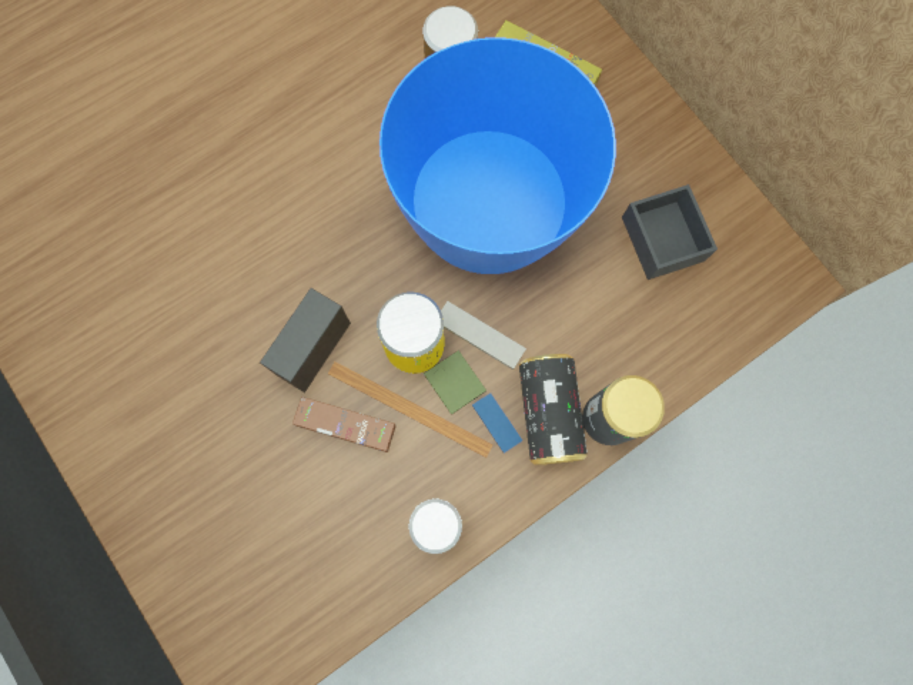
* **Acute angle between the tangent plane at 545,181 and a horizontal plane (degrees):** 0°
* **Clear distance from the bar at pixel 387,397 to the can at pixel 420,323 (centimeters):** 2.8 centimetres
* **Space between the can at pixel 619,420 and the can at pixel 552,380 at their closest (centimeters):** 0.6 centimetres
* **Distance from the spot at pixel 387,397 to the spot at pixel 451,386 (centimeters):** 7.9 centimetres
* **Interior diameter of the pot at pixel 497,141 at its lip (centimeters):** 25.4 centimetres
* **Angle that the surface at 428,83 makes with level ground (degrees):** 82°
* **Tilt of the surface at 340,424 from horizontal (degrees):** 0°
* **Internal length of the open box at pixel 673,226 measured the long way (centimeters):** 8.2 centimetres
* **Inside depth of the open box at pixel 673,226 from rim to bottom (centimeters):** 4.1 centimetres
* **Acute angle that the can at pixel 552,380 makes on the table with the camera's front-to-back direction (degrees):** 9°
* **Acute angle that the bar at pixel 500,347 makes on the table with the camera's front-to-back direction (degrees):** 62°
